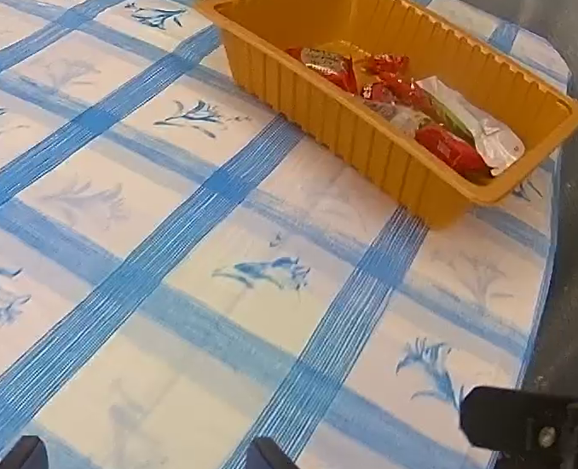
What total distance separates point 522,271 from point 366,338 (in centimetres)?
15.5

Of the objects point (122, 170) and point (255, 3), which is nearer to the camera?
point (122, 170)

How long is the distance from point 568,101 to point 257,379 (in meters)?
0.372

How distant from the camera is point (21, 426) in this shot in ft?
0.913

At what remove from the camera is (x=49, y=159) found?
0.418 m

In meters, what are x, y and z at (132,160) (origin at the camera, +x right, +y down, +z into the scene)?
(-0.108, -0.053, 0.435)

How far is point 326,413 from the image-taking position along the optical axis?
32.6cm

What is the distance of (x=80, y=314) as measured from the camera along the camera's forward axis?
0.333 meters

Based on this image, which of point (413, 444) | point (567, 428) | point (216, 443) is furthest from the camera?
point (413, 444)

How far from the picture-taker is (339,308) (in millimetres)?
380

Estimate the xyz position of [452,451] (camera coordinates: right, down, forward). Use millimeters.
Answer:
(93, 114, 326)

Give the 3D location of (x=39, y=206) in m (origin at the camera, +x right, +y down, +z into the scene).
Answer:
(-0.158, -0.020, 0.385)

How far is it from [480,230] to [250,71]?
215mm

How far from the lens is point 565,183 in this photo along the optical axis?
0.995 m

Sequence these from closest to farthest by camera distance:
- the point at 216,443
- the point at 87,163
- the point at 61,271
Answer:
the point at 216,443 → the point at 61,271 → the point at 87,163

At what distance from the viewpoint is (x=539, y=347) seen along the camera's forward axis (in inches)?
46.85

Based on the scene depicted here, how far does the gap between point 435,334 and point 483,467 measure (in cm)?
9.1

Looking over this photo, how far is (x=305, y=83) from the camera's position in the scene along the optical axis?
17.63 inches

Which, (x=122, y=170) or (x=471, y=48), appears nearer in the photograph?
(x=122, y=170)

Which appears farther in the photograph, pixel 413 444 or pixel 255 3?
pixel 255 3

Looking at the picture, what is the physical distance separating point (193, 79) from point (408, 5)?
0.732 ft

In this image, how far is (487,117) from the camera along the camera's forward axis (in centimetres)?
52.5

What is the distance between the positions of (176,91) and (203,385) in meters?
0.275
